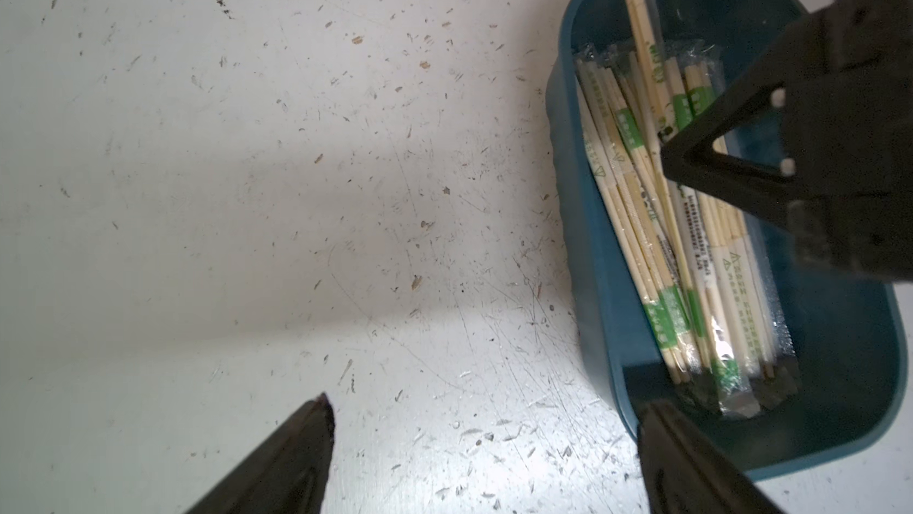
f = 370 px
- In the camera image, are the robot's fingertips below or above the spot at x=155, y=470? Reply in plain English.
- In the camera image, the robot's fingertips are above the spot at x=155, y=470.
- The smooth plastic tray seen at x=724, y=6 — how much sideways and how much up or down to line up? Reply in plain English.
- 5.8 inches to the right and 3.6 inches up to line up with the smooth plastic tray seen at x=724, y=6.
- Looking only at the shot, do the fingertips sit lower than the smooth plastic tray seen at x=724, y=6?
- Yes.
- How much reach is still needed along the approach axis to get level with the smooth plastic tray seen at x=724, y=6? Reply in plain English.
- About 7.7 inches, forward only.
